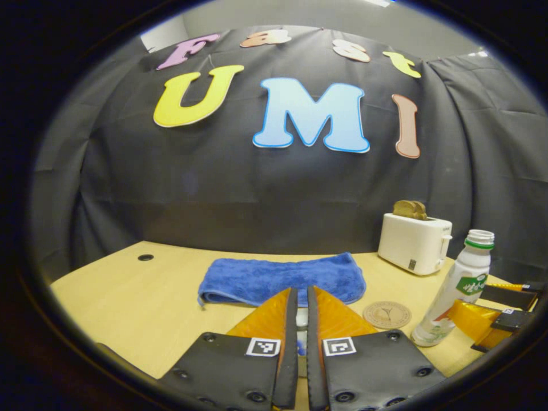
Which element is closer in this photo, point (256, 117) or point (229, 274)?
point (229, 274)

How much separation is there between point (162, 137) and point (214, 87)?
11.38 inches

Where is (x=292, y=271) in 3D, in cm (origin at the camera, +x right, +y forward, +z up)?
(4.1, 42.1, -18.1)

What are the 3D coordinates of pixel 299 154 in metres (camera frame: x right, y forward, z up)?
(0.079, 0.585, 0.192)

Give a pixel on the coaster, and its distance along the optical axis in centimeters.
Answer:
(387, 314), 23.4 centimeters

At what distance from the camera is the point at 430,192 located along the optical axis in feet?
1.885

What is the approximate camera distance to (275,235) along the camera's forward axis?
2.049 ft

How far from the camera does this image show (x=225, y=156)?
59.4 cm

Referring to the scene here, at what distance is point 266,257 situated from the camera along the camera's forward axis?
61.0 centimetres

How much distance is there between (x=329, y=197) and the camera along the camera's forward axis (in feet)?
1.968

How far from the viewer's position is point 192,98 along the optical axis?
1.773 feet

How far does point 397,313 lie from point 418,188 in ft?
1.949

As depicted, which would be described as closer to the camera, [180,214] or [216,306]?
[216,306]

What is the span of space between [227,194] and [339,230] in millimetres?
410

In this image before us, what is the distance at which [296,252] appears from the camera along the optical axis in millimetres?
632

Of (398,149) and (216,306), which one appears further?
(398,149)

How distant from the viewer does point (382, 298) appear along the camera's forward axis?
0.305 metres

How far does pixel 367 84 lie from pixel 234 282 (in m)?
0.912
